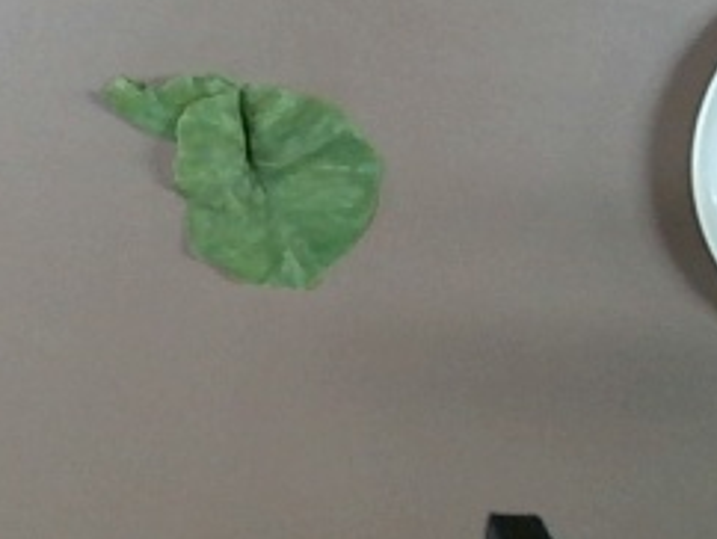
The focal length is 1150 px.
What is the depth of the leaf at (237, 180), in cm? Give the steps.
Real span ≈ 9.6 cm
Opposite edges: (223, 272), (252, 87)
Apparent span = √((252 − 223)² + (272 − 87)²) = 187 px
Depth = focal length × real span ÷ apparent span = 1150 × 9.6 ÷ 187 = 59.0 cm
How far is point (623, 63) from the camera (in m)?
0.593
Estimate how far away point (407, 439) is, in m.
0.606
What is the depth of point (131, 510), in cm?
60.7
